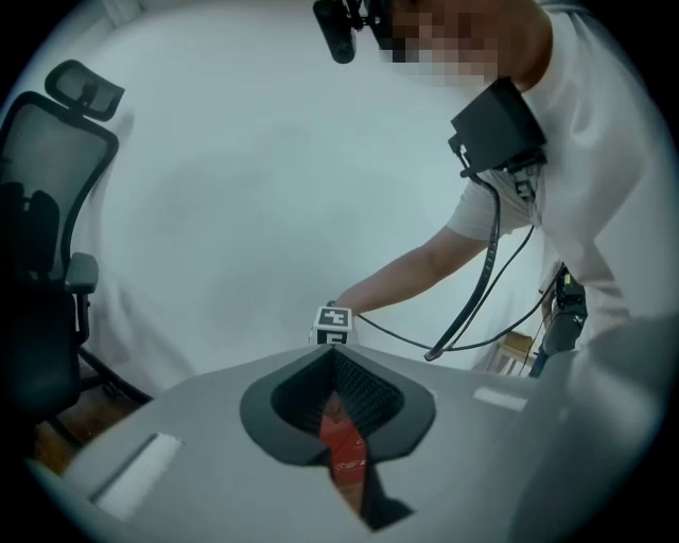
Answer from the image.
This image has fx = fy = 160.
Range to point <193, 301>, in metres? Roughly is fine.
0.33
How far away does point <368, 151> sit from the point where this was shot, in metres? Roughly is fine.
0.42
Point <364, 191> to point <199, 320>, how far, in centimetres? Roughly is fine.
57
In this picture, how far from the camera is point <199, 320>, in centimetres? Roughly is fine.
33
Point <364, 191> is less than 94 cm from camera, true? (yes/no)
yes
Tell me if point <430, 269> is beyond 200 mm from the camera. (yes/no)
yes
